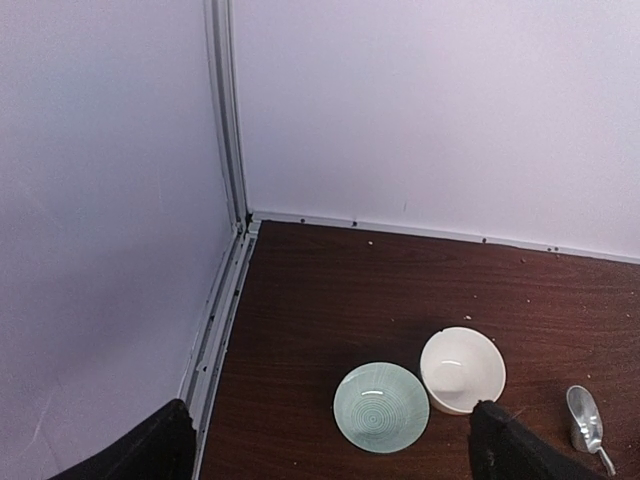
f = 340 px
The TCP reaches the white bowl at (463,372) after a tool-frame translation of 17.8 centimetres right, 23.3 centimetres down and 24.5 centimetres forward.
